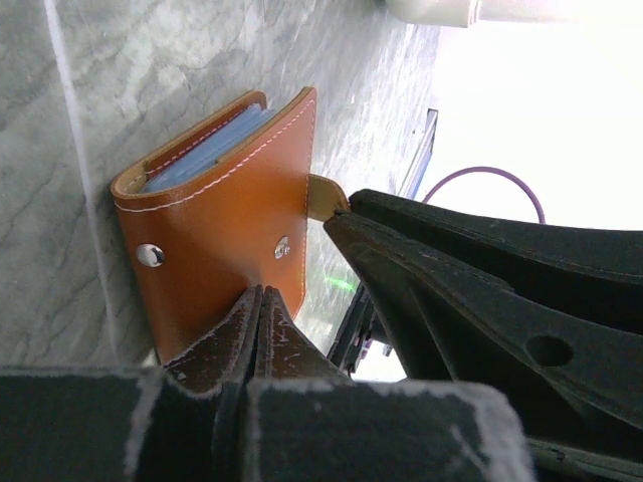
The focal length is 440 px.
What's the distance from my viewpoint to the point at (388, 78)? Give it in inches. 12.1
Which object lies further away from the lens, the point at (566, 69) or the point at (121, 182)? point at (566, 69)
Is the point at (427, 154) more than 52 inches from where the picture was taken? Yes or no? no
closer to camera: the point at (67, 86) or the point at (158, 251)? point at (67, 86)
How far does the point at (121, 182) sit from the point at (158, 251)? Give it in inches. 0.7
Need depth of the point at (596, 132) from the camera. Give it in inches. 21.0
